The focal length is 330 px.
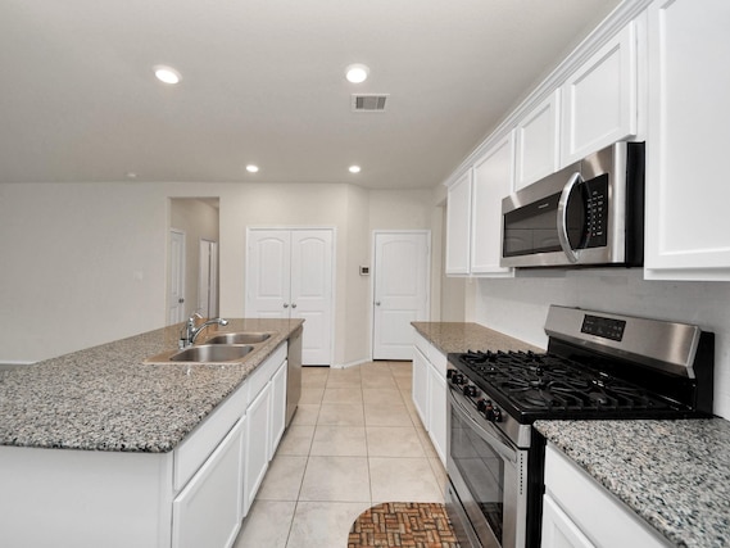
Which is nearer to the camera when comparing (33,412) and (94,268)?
(33,412)

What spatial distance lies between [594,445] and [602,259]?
0.57 m

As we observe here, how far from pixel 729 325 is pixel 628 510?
77cm

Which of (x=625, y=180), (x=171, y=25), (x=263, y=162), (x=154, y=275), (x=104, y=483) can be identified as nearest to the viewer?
(x=104, y=483)

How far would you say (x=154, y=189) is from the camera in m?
4.67

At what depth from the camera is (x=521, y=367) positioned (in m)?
1.63

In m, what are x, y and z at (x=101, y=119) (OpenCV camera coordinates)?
(-2.29, -1.34, 2.79)

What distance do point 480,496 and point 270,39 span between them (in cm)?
248

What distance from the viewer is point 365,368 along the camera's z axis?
4.74 meters

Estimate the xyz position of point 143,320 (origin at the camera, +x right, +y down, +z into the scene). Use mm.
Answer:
(-3216, 666, 4679)

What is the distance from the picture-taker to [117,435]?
86cm

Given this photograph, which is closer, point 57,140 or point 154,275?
point 57,140

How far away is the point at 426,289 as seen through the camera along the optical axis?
5108mm

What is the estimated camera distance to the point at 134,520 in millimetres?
907

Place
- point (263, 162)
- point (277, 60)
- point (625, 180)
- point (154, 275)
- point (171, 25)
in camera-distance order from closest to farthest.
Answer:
point (625, 180), point (171, 25), point (277, 60), point (263, 162), point (154, 275)

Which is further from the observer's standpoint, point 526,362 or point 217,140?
point 217,140

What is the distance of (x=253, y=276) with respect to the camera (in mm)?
4740

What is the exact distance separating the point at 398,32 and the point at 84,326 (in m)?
5.57

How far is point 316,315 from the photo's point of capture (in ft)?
15.8

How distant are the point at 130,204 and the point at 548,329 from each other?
5351 millimetres

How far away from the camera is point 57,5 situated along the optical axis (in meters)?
1.57

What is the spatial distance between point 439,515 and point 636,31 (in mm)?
2257

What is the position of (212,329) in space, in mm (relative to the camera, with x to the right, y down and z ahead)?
(-1275, 458, 2720)
